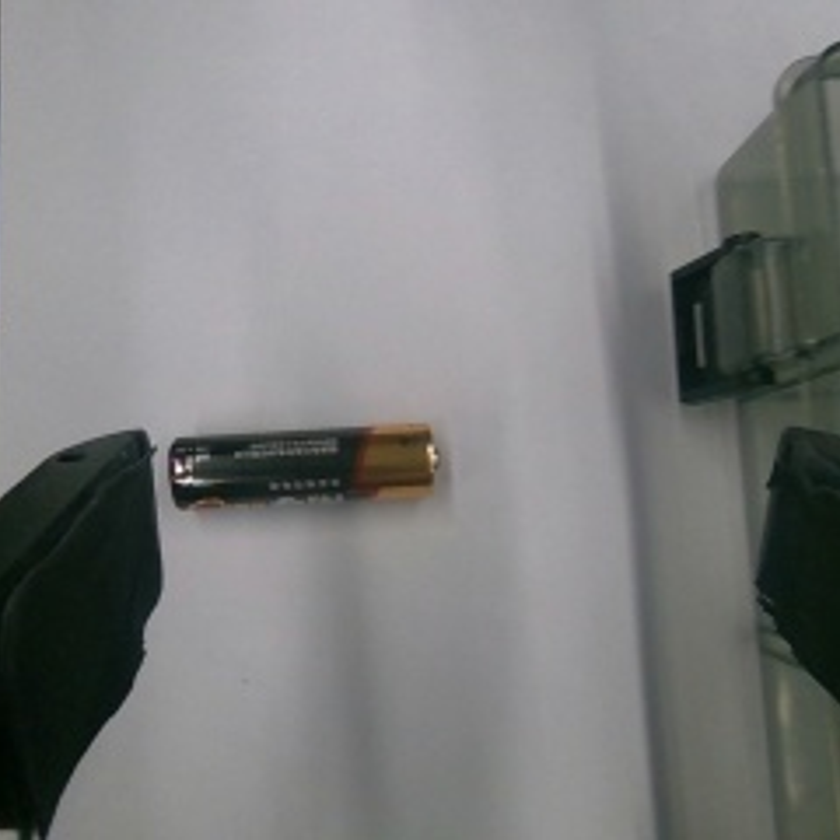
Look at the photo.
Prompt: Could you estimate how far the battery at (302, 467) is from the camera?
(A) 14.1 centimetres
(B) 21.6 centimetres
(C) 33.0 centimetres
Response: (A)

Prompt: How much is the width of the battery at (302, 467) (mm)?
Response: 12 millimetres.

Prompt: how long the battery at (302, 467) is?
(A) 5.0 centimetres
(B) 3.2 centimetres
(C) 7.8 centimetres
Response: (A)

